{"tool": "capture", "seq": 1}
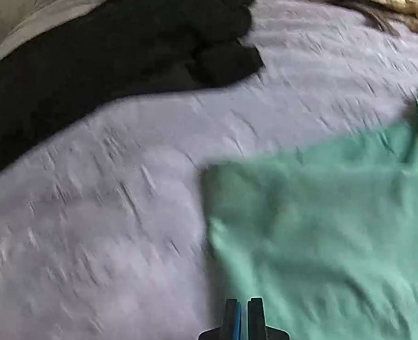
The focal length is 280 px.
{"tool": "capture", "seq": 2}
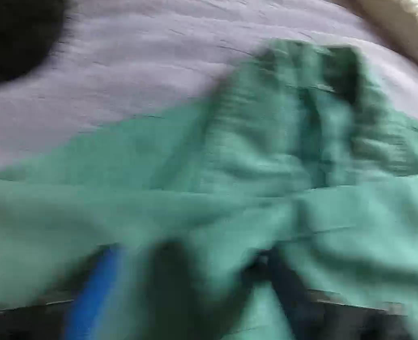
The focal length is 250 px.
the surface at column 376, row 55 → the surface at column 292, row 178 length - 25.9cm
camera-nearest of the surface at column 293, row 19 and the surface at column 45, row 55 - the surface at column 45, row 55
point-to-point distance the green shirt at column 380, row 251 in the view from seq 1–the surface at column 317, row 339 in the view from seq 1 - 7.2cm
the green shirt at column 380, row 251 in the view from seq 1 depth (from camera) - 15.0cm
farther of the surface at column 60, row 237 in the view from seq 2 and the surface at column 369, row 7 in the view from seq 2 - the surface at column 369, row 7 in the view from seq 2
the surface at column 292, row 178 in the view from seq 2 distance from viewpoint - 14.6cm
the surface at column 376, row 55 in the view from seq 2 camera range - 25.2cm
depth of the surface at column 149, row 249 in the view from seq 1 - 16.7cm
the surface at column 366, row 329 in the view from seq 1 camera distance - 12.2cm
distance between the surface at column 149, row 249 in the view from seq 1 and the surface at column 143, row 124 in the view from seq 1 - 10.7cm
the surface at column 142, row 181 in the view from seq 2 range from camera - 13.6cm
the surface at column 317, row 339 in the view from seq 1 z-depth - 12.2cm
